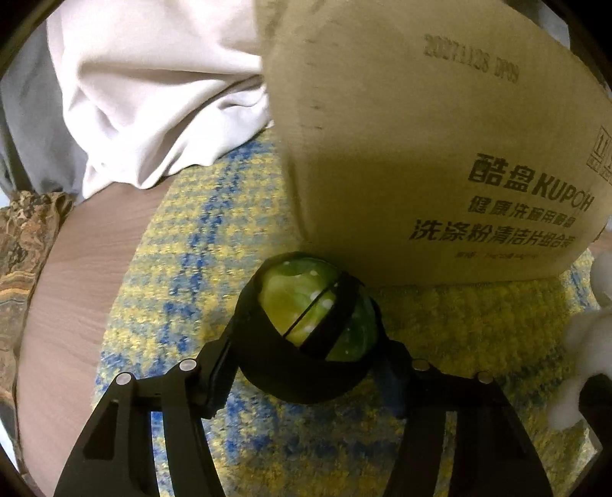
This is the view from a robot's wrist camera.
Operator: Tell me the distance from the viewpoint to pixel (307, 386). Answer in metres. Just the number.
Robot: 0.072
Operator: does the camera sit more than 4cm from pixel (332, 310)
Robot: Yes.
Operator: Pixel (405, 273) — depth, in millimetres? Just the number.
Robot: 123
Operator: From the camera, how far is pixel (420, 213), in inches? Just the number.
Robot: 3.3
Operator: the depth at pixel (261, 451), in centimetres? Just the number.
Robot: 9.1
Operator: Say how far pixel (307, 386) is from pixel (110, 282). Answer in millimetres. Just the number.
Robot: 213
